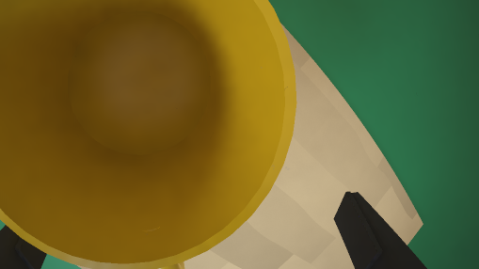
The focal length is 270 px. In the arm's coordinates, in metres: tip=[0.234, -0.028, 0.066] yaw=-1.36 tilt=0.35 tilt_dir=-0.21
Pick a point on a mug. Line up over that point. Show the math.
Mug: pixel (122, 101)
Where the gripper would land: (182, 154)
Error right in the image ~ -0.033 m
Error up in the image ~ 0.032 m
Image right, in the arm's axes = (cos(yaw), sin(yaw)) = (cos(-1.36), sin(-1.36)) = (0.209, -0.978)
Image up, in the arm's axes = (-sin(yaw), cos(yaw)) = (0.978, 0.209)
Move = error right * image right + error up * image up = -0.033 * (0.209, -0.978) + 0.032 * (0.978, 0.209) = (0.024, 0.039) m
New position = tip + move = (0.234, -0.028) + (0.024, 0.039) = (0.258, 0.011) m
Distance to move = sqrt(0.024**2 + 0.039**2) = 0.046 m
Lined up before the move (within 0.02 m)? 0.046 >= 0.02, so no
